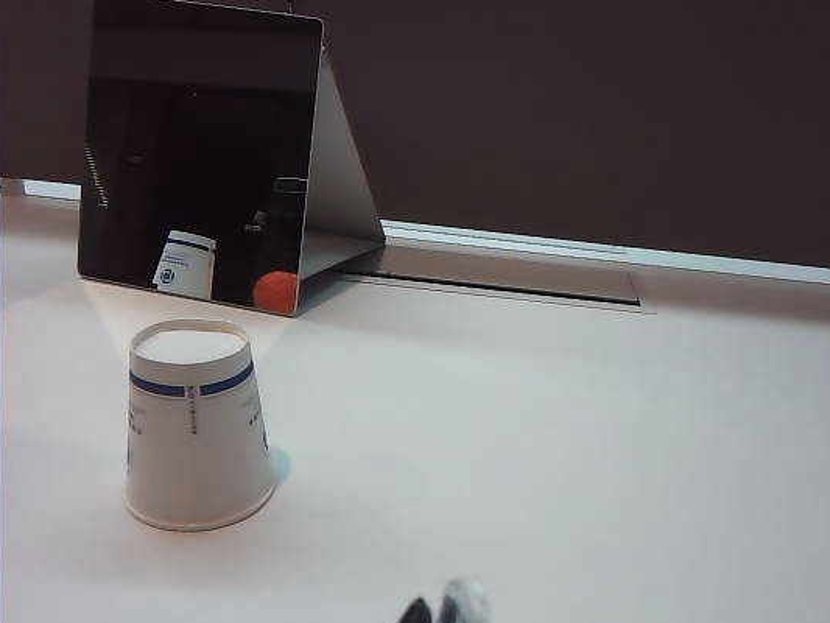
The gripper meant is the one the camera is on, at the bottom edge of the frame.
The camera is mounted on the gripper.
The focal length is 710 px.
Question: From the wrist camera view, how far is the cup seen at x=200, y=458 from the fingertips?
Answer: 11.0 in

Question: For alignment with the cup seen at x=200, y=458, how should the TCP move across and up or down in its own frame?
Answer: 5.5 in left / 5.7 in down

